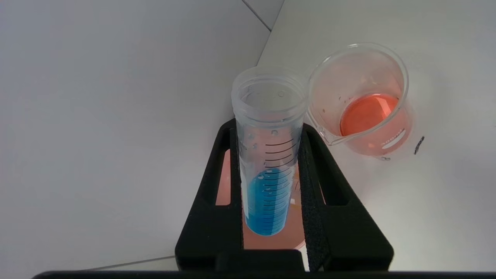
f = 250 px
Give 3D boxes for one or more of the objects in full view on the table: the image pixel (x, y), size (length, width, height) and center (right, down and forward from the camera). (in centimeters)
1. clear beaker: [358, 93]; [7.4, 7.4, 10.5]; [11.4, -3.0, 24.4] cm

